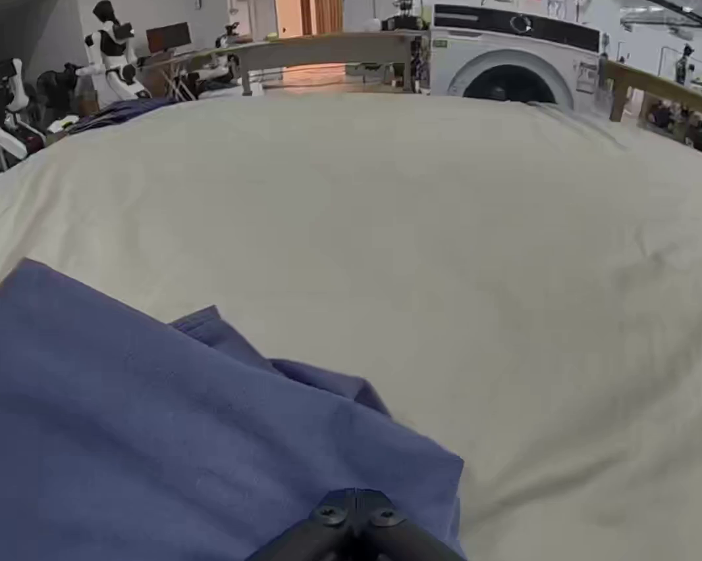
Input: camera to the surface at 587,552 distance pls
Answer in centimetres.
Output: Around 9 centimetres.
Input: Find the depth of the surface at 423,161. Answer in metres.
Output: Around 0.39 metres.
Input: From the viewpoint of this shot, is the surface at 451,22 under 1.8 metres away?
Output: Yes.
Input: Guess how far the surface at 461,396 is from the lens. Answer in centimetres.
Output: Around 15 centimetres.
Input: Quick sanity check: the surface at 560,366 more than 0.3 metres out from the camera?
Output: No.
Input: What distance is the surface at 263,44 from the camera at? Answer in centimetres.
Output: Around 133 centimetres.
